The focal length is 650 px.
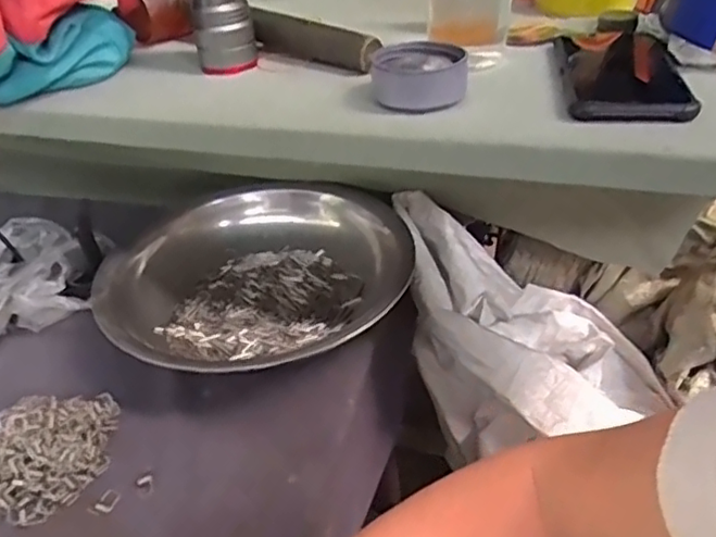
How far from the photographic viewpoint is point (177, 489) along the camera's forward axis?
0.428 metres

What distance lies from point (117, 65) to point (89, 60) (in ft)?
0.102

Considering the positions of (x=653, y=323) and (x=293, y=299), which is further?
(x=653, y=323)

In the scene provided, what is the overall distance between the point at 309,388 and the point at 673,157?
0.291 meters

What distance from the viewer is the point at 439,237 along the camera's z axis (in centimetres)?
62.3

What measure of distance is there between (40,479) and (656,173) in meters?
0.432

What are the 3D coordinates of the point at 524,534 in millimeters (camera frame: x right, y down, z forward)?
(79, 126, 307)

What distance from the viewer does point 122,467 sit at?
1.463 feet

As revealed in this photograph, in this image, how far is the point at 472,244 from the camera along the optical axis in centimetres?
61.8

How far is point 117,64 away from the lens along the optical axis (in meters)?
0.556

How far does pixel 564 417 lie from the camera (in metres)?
0.576

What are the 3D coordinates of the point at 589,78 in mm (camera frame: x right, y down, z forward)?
(294, -241, 821)

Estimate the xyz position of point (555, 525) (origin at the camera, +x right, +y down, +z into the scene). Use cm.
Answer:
(9.4, 12.2, 30.5)

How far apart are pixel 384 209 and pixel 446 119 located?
0.168 metres

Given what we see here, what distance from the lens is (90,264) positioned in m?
0.564

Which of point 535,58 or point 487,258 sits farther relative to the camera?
point 487,258

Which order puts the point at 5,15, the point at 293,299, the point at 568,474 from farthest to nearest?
the point at 293,299, the point at 5,15, the point at 568,474

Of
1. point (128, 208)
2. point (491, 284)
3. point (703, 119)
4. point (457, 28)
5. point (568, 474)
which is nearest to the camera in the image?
point (568, 474)

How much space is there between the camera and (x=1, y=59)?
18.43 inches

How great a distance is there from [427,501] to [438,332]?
0.278 m

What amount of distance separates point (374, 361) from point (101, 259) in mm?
258

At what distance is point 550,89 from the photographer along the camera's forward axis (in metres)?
0.458

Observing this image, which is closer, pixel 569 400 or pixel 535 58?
pixel 535 58
